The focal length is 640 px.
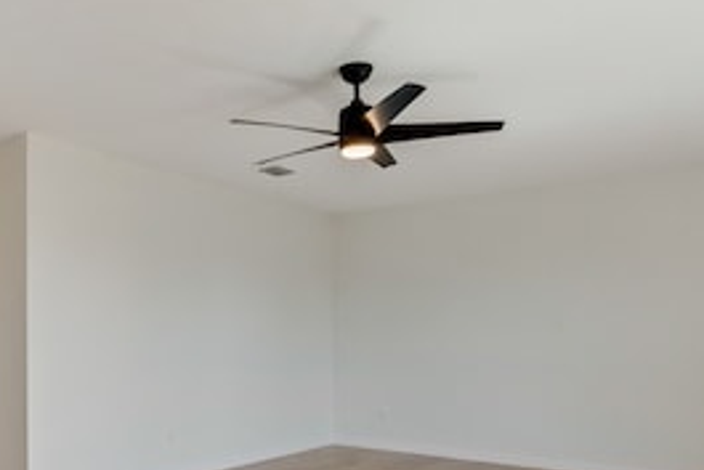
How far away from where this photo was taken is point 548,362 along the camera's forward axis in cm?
638

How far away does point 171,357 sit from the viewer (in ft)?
17.7

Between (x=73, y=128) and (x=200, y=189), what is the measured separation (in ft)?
5.59

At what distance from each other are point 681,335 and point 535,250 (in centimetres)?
142

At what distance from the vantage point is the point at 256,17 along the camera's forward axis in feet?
9.85

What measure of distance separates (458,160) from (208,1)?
3.11 metres

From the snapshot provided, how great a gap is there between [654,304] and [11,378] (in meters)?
5.31

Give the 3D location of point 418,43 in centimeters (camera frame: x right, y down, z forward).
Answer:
(27, -88, 339)

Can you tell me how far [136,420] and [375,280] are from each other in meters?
3.34

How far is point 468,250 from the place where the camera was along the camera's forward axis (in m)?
6.92

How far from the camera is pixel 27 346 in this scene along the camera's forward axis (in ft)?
13.6

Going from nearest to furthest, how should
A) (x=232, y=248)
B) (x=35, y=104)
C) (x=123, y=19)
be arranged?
1. (x=123, y=19)
2. (x=35, y=104)
3. (x=232, y=248)

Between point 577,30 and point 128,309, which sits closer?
point 577,30

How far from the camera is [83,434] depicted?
14.5ft

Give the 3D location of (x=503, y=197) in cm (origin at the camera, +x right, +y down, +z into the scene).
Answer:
(139, -29, 684)

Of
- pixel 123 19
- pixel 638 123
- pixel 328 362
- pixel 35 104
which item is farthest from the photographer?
pixel 328 362

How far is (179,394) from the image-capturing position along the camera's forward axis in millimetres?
5411

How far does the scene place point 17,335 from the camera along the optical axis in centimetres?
420

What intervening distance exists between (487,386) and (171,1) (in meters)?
5.03

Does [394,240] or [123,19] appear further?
[394,240]

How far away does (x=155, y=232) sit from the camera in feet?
17.7

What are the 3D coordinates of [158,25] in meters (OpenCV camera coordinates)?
(-0.92, -0.94, 3.01)

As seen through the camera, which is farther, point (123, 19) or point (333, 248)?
point (333, 248)
